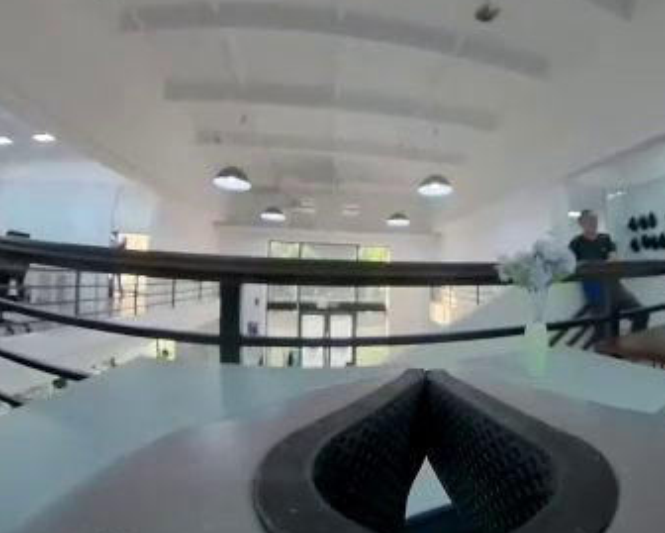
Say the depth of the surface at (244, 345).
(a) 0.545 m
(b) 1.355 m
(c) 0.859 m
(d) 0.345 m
c
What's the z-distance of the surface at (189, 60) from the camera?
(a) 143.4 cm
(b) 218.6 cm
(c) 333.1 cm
c
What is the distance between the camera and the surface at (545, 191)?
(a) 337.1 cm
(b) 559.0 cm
a
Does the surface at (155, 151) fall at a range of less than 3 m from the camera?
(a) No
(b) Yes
a
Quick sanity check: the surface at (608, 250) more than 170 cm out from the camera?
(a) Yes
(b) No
a
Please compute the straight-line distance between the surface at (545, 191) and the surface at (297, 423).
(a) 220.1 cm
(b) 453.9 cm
b
